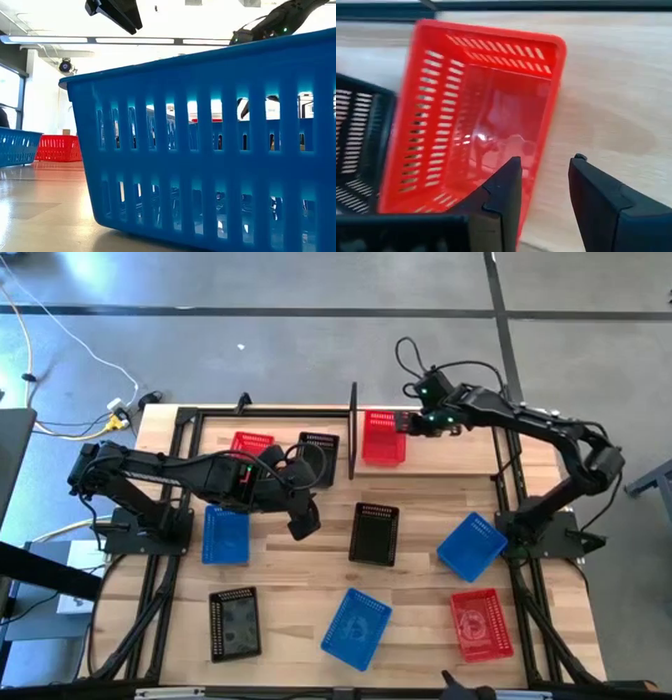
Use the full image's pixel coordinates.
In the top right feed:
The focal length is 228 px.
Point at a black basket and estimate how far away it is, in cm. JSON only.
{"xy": [349, 143], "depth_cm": 30.8}
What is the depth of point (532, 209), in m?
0.193
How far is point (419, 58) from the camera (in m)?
0.175
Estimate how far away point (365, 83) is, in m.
0.279
